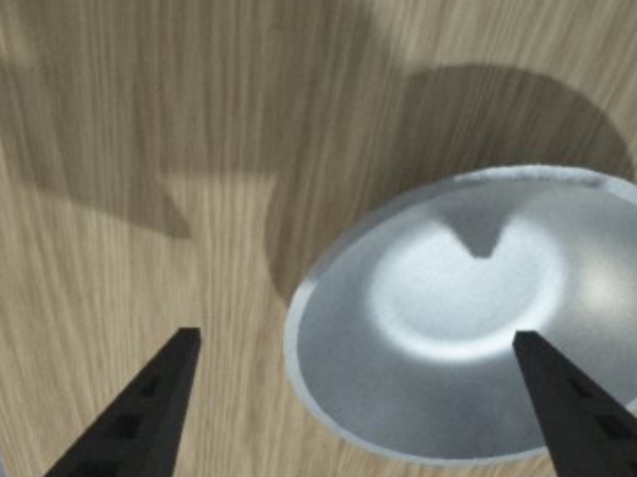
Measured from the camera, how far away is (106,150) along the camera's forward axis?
10.5cm

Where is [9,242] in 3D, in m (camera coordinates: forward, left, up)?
(0.121, 0.078, 0.000)

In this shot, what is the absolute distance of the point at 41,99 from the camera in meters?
0.10

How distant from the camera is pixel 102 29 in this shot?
9.0 centimetres

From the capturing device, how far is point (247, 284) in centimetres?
12.8

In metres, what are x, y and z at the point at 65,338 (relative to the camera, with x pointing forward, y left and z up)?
(0.141, 0.074, -0.029)

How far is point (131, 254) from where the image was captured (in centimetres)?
12.3

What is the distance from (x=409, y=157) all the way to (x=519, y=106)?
0.03 metres

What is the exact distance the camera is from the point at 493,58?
0.09 meters

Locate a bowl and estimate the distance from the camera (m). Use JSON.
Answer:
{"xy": [463, 296], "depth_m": 0.125}

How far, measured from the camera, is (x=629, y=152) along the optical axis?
10.5 cm

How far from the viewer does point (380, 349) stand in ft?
0.44
